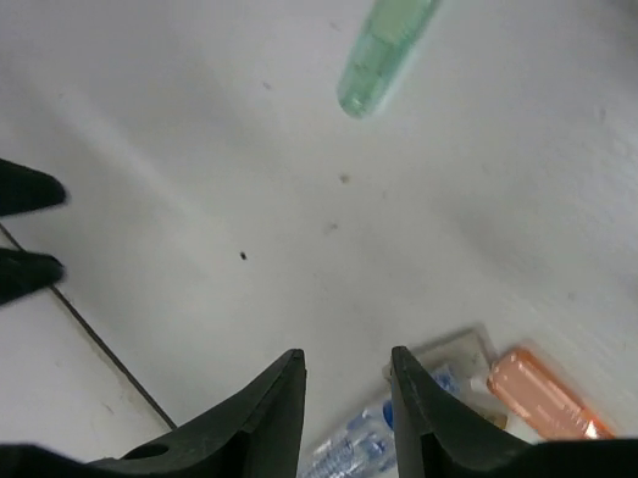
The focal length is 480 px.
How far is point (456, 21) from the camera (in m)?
0.227
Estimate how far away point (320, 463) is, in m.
0.289
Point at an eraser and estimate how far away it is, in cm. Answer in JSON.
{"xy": [459, 351], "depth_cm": 23.9}
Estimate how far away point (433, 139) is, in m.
0.239
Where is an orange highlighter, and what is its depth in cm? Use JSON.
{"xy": [539, 395], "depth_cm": 22.7}
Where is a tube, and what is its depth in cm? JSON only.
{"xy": [344, 457], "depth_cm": 27.8}
